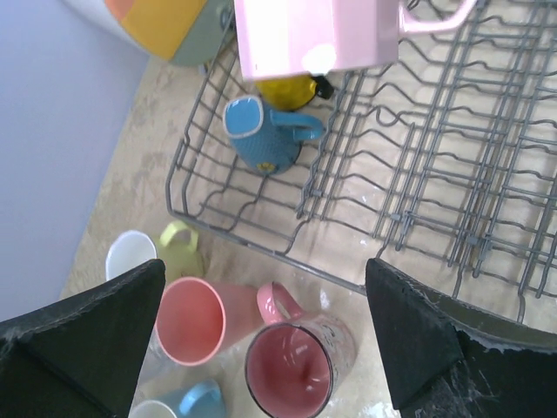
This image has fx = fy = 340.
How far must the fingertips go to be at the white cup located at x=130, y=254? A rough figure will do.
35 centimetres
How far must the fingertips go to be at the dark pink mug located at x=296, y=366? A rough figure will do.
30 centimetres
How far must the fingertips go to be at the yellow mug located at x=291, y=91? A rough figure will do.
35 centimetres
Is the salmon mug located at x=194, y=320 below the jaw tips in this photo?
yes
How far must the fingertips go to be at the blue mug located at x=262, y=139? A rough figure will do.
27 centimetres
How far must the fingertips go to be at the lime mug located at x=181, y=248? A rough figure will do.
32 centimetres
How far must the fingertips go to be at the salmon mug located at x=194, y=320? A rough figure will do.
29 centimetres
